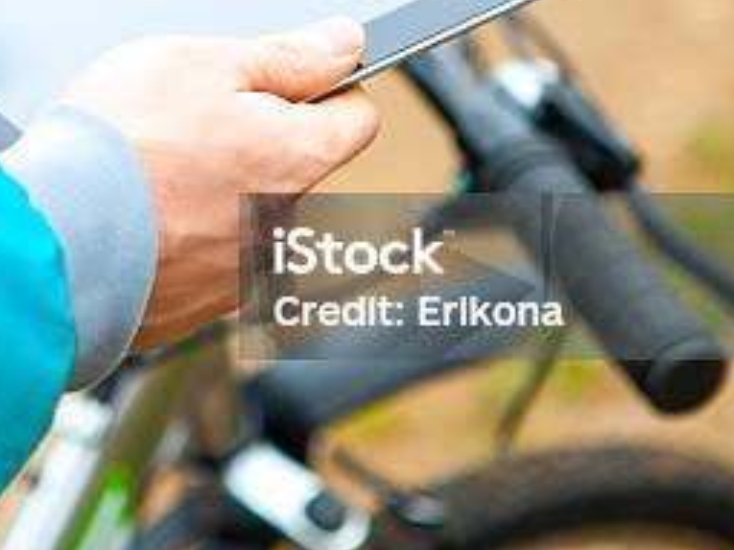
The brake lever has a depth from the camera of 1.3 m.
The distance between the lens and the gray sleeve cuff seen at (93, 226) is 1.1 m.
From the lens, the black handlebar grip seen at (611, 283) is about 1.2 m away.
The distance from the camera to pixel (418, 355) minus the distance to pixel (1, 82) comes out to 0.3 m.
Relative to the camera, pixel (231, 237) sits at a depth of 1.1 m.
Pixel (548, 488) has a depth from the camera of 1.6 m.
